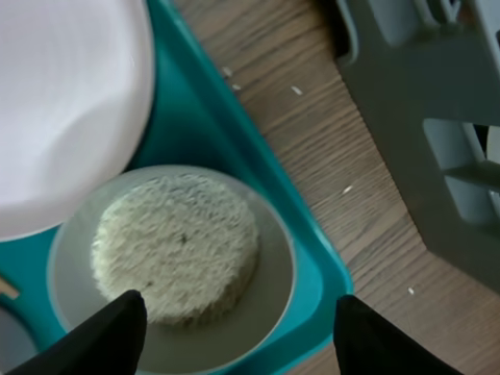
The separation between the fingertips and the teal tray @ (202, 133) measures 12.0 centimeters.
To line the gripper up with the bowl @ (202, 349), it should move 2.2 centimeters to the left and 9.7 centimeters down.
The arm's lateral step to align the jaws with the white plate @ (30, 73) is 10.7 centimeters to the left.
